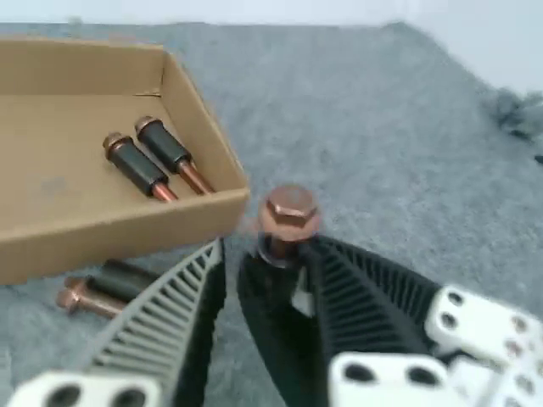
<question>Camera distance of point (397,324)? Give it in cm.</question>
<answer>8.7 cm or so.</answer>
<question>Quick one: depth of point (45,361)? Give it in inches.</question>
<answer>Roughly 6.7 in from the viewpoint.</answer>
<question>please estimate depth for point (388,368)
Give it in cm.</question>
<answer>Looks like 7.2 cm.</answer>
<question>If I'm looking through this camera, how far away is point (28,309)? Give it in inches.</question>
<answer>Point (28,309) sits about 7.2 in away.</answer>
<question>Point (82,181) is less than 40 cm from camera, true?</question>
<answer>Yes</answer>
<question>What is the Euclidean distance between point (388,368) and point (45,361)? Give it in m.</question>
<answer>Just about 0.161 m.</answer>
